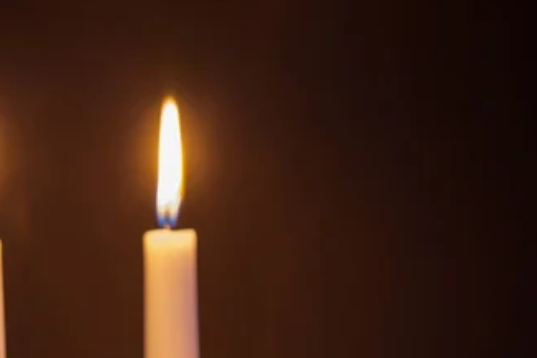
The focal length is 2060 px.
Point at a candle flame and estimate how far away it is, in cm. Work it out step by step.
Position in the image: (169, 165)
Endpoints: (168, 227), (171, 99)
Apparent span = sqrt((171 - 168)^2 + (227 - 99)^2) = 128 px
Physical span ≈ 4.1 cm
Distance = focal length * physical span / apparent span = 2060 * 4.1 / 128 = 66.0 cm
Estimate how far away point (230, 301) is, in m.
0.762
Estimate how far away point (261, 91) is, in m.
0.751
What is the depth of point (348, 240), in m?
0.762
